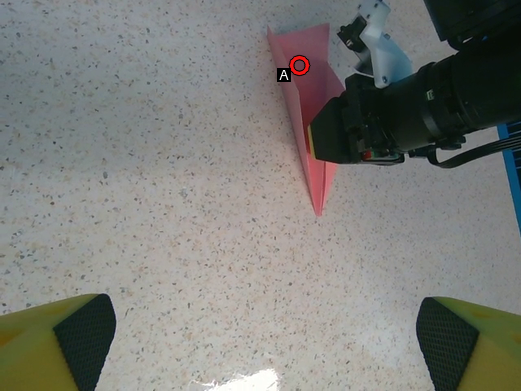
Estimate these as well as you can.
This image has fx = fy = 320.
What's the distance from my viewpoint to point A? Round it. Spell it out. Fourteen inches
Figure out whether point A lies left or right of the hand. Right
